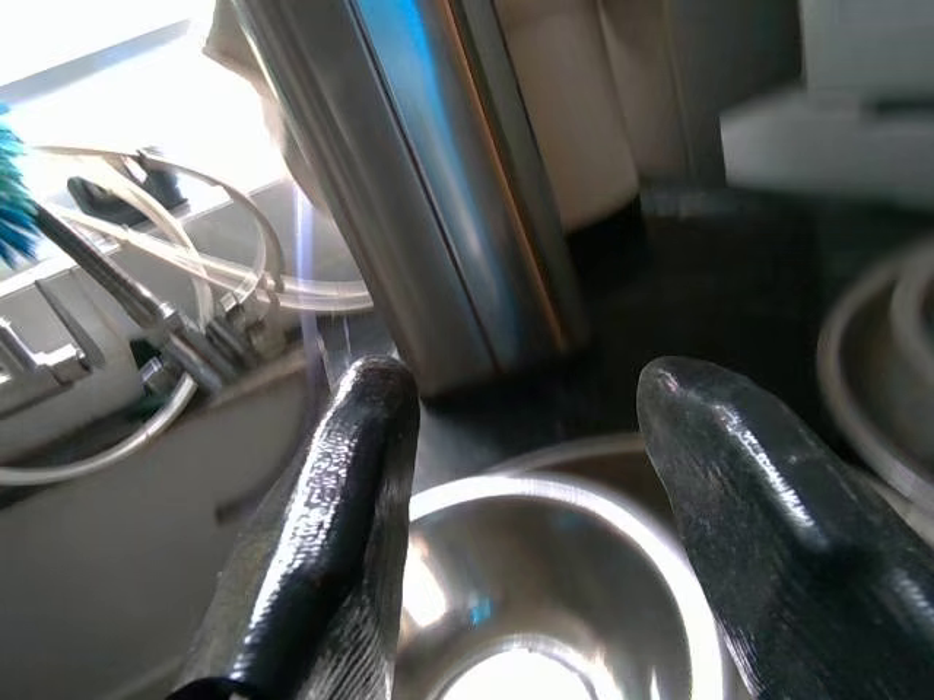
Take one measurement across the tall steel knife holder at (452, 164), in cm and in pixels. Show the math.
Real size ≈ 11.0 cm
Edges: (327, 203), (534, 139)
Size in pixels = √((534 - 327)² + (203 - 139)²) = 217 px
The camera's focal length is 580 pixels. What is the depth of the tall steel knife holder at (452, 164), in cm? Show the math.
Depth = focal length × real size / size in pixels = 580 × 11.0 / 217 = 29.4 cm
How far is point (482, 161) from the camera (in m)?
0.281
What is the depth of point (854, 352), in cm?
20.0
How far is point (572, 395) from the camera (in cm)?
30.7
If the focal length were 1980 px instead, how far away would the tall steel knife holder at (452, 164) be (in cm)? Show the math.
Depth = focal length × real size / size in pixels = 1980 × 11.0 / 217 = 100.4 cm
